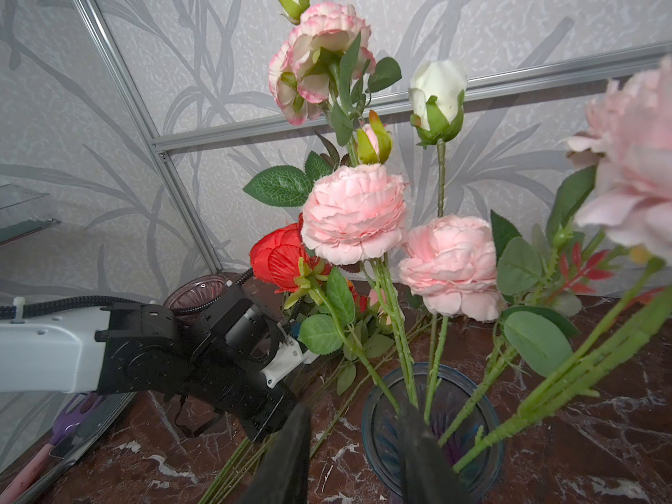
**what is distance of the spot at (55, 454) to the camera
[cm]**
about 51.2 cm

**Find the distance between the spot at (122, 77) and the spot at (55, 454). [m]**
about 0.768 m

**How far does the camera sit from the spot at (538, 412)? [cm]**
about 15.3 cm

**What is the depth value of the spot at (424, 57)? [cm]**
about 48.5 cm

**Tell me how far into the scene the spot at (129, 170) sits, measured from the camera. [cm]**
about 78.3 cm

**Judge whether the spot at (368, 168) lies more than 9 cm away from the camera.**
yes

